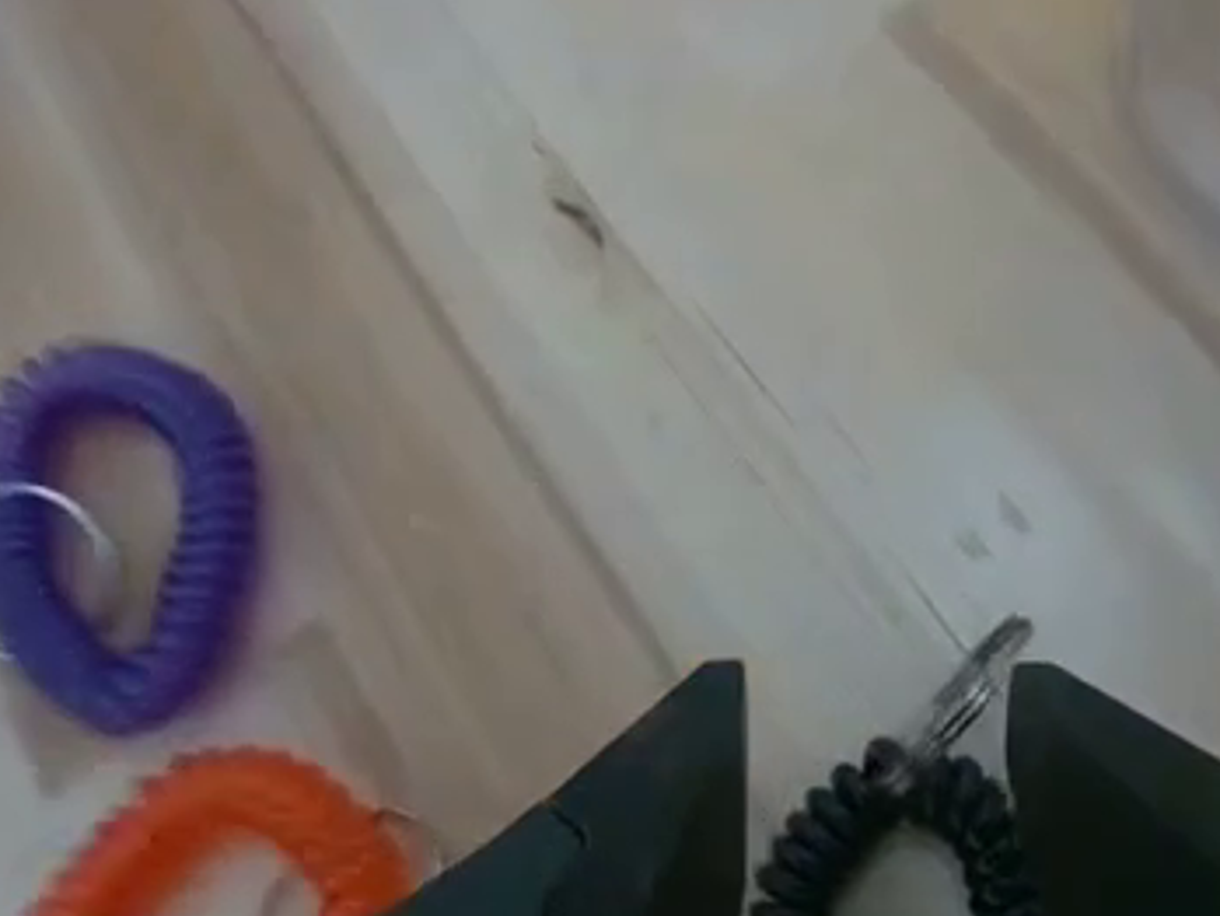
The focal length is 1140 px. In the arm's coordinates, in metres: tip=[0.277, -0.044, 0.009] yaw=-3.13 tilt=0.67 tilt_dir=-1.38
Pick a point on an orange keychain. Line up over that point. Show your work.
Orange keychain: at (232, 795)
Spot straight below the gripper: (891, 727)
Gap right in the image ~ -0.080 m
Gap up in the image ~ -0.008 m
Image right, in the arm's axes = (cos(yaw), sin(yaw)) = (cos(-3.13), sin(-3.13)) = (-1.000, -0.012)
Image up, in the arm's axes = (-sin(yaw), cos(yaw)) = (0.012, -1.000)
Move = gap right * image right + gap up * image up = -0.080 * (-1.000, -0.012) + (-0.008) * (0.012, -1.000) = (0.080, 0.009) m
Target = tip + move = (0.277, -0.044) + (0.080, 0.009) = (0.357, -0.035) m
Distance to move = sqrt(0.080**2 + 0.009**2) = 0.081 m
Lined up before the move (within 0.02 m)? 0.081 >= 0.02, so no
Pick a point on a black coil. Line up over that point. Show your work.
Black coil: at (942, 795)
Spot straight below the gripper: (891, 727)
Gap right in the image ~ 0.005 m
Gap up in the image ~ -0.008 m
Image right, in the arm's axes = (cos(yaw), sin(yaw)) = (cos(-3.13), sin(-3.13)) = (-1.000, -0.012)
Image up, in the arm's axes = (-sin(yaw), cos(yaw)) = (0.012, -1.000)
Move = gap right * image right + gap up * image up = 0.005 * (-1.000, -0.012) + (-0.008) * (0.012, -1.000) = (-0.005, 0.008) m
Target = tip + move = (0.277, -0.044) + (-0.005, 0.008) = (0.272, -0.036) m
Distance to move = sqrt((-0.005)**2 + 0.008**2) = 0.009 m
Lined up before the move (within 0.02 m)? 0.009 < 0.02, so yes
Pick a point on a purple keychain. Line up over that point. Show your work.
Purple keychain: at (124, 690)
Spot straight below the gripper: (891, 727)
Gap right in the image ~ -0.096 m
Gap up in the image ~ 0.005 m
Image right, in the arm's axes = (cos(yaw), sin(yaw)) = (cos(-3.13), sin(-3.13)) = (-1.000, -0.012)
Image up, in the arm's axes = (-sin(yaw), cos(yaw)) = (0.012, -1.000)
Move = gap right * image right + gap up * image up = -0.096 * (-1.000, -0.012) + 0.005 * (0.012, -1.000) = (0.096, -0.004) m
Target = tip + move = (0.277, -0.044) + (0.096, -0.004) = (0.373, -0.048) m
Distance to move = sqrt(0.096**2 + (-0.004)**2) = 0.096 m
Lined up before the move (within 0.02 m)? 0.096 >= 0.02, so no
